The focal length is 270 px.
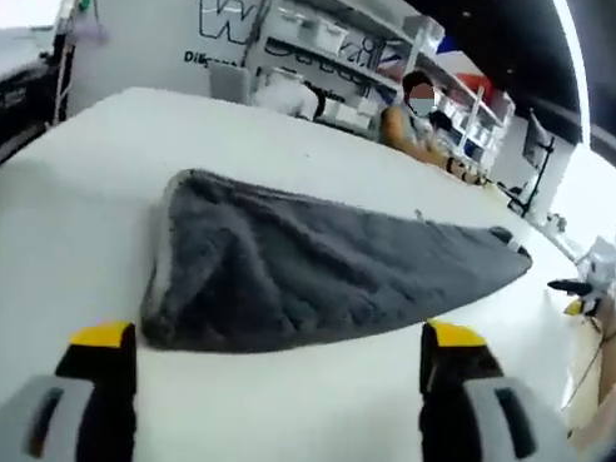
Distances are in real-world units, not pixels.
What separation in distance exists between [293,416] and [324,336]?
56mm

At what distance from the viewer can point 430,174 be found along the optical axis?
38.76 inches

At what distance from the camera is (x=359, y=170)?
1.869 feet

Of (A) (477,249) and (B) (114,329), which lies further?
(A) (477,249)

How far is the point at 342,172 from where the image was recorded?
1.679 feet

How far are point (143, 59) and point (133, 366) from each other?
2.645 meters

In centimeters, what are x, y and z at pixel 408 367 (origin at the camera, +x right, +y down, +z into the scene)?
(7.3, 9.8, 16.0)

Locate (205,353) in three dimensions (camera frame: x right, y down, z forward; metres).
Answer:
(-0.053, 0.067, 0.123)

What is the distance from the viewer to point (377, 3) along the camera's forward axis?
2.193 m

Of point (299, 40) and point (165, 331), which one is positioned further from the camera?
point (299, 40)

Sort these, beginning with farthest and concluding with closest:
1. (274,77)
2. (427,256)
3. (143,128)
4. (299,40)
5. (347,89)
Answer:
(347,89)
(274,77)
(299,40)
(143,128)
(427,256)

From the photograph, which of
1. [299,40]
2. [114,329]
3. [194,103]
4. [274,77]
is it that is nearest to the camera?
[114,329]

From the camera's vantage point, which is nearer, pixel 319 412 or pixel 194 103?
pixel 319 412

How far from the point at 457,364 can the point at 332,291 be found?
0.354 feet

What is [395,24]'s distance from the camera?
2.440 meters

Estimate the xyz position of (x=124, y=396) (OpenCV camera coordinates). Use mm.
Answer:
(-54, 53, 53)

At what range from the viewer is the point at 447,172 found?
1.286 m

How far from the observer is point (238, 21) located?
185.5 cm

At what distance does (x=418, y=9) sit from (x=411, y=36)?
834 mm

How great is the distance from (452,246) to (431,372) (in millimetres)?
324

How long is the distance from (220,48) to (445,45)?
346.8 cm

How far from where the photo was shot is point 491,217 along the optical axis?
0.774m

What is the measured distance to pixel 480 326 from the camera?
224 mm
